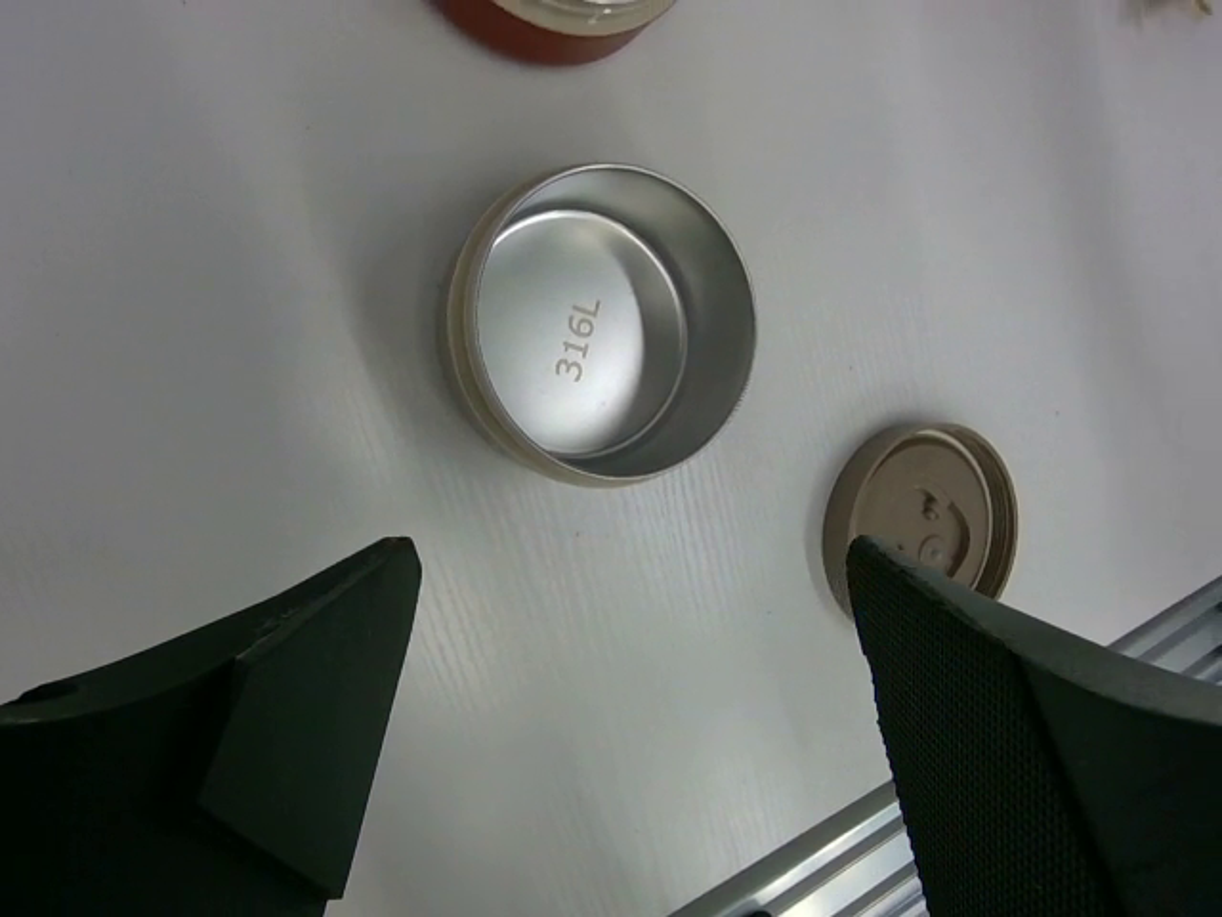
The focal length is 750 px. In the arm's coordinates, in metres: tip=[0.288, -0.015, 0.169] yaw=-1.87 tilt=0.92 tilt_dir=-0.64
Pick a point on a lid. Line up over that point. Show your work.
Lid: pixel (927, 491)
Spot straight below the gripper: (472, 499)
Error right in the image ≈ 0.235 m
Error up in the image ≈ -0.005 m
Image right, in the arm's axes = (cos(yaw), sin(yaw)) = (cos(-1.87), sin(-1.87)) = (-0.295, -0.956)
Image up, in the arm's axes = (-sin(yaw), cos(yaw)) = (0.956, -0.295)
Move = error right × image right + error up × image up = 0.235 × (-0.295, -0.956) + (-0.005) × (0.956, -0.295) = (-0.074, -0.223) m
Target = tip + move = (0.288, -0.015) + (-0.074, -0.223) = (0.214, -0.238) m
Distance to move = √((-0.074)² + (-0.223)²) = 0.235 m
Lined up before the move (within 0.02 m)? 0.235 ≥ 0.02, so no
